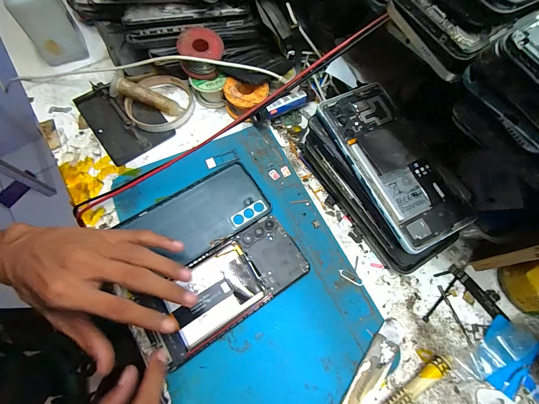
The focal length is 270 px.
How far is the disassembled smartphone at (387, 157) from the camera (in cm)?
24.1
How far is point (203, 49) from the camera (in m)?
0.31
